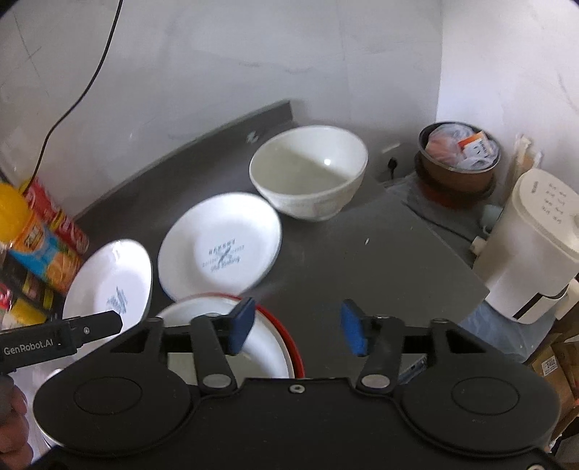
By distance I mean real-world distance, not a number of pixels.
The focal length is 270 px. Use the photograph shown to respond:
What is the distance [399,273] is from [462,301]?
84mm

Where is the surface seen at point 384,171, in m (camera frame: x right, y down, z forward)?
(0.296, -0.230, 0.865)

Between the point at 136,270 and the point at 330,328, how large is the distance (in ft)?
0.976

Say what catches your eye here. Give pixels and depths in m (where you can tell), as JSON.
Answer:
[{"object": "white appliance", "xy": [532, 253]}, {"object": "brown pot", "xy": [460, 159], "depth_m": 0.567}]

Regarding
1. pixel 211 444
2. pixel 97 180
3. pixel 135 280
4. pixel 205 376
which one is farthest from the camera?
pixel 97 180

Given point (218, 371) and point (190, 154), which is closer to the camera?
point (218, 371)

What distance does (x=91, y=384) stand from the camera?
0.140 feet

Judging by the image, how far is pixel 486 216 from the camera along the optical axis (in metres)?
0.560

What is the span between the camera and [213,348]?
0.230 ft

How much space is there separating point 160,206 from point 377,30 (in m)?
0.643

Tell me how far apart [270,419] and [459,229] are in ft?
2.247

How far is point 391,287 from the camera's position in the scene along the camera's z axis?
0.289 m

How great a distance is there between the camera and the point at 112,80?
0.321m

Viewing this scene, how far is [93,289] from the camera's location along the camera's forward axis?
34.9cm

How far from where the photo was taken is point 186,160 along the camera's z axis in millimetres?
492

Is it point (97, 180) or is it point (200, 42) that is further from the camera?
point (97, 180)

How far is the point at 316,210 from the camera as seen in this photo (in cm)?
31.6

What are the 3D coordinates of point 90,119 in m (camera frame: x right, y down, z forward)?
(-0.376, -0.215, 0.340)
